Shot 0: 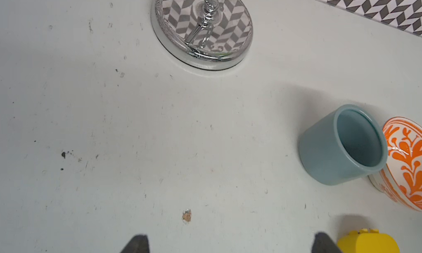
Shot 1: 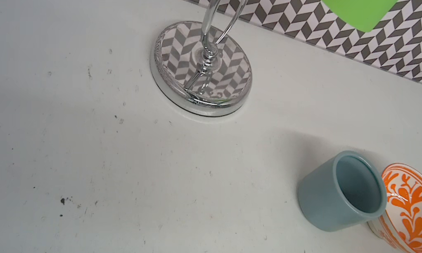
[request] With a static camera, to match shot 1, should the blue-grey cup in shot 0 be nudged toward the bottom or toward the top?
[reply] toward the bottom
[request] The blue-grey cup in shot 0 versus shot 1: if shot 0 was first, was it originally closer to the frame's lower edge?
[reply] no
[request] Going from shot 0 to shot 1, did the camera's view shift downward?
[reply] no
